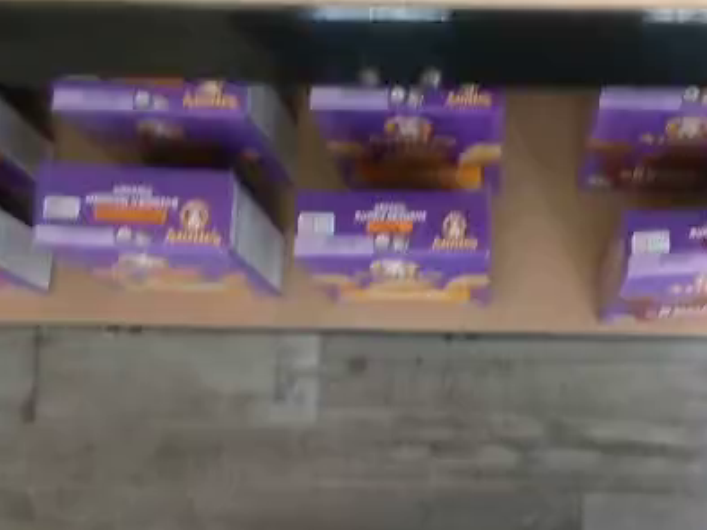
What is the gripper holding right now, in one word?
Nothing

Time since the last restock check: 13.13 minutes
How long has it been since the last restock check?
It has been 13.13 minutes since the last restock check.

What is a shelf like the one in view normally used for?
It is normally used for storing or displaying items.

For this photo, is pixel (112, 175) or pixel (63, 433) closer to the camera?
pixel (112, 175)

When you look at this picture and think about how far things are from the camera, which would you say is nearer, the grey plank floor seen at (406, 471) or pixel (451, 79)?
pixel (451, 79)

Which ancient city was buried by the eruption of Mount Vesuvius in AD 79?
Pompeii was buried by the eruption of Mount Vesuvius in AD 79.

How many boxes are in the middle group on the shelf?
Two boxes

